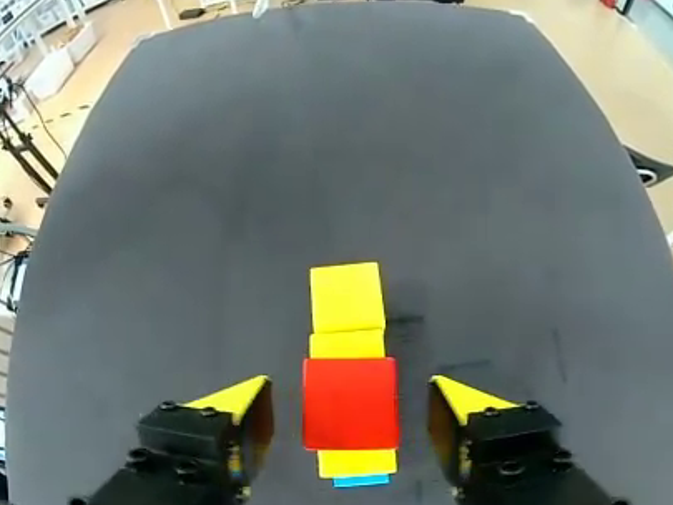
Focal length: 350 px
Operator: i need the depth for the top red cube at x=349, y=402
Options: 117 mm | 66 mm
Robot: 117 mm
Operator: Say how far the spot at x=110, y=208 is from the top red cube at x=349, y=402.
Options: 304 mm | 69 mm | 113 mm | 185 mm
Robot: 304 mm
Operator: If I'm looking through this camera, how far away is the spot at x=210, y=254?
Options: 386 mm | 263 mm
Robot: 263 mm
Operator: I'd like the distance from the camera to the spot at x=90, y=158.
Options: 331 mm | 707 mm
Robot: 331 mm
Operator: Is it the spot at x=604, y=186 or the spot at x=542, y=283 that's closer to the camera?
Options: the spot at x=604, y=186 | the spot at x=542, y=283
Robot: the spot at x=542, y=283
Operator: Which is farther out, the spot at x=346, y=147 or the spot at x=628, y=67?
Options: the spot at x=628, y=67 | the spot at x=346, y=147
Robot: the spot at x=628, y=67
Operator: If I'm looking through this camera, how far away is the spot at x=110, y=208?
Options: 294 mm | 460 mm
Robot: 294 mm
